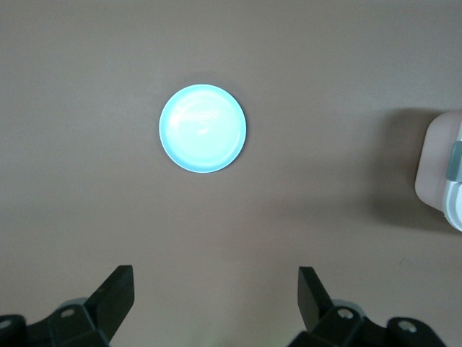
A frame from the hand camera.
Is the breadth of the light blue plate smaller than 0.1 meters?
No
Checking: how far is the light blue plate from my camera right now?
Approximately 0.603 meters.
